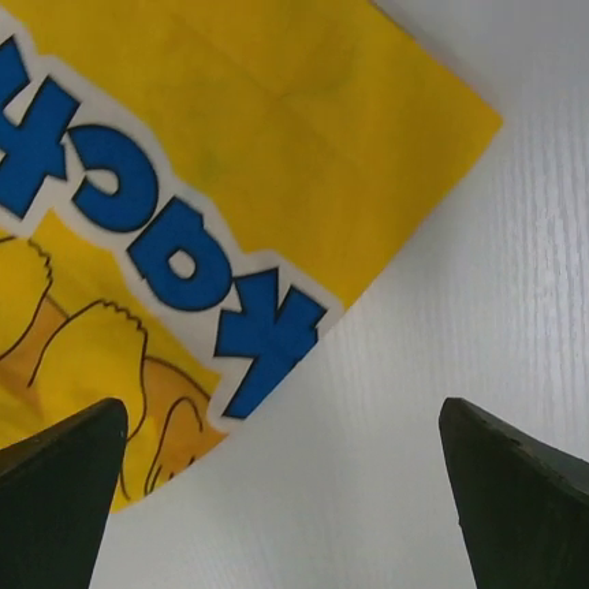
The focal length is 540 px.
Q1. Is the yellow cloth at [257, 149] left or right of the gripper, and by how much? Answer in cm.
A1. 1.0 centimetres left

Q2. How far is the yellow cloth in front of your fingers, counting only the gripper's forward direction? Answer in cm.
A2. about 9.8 centimetres

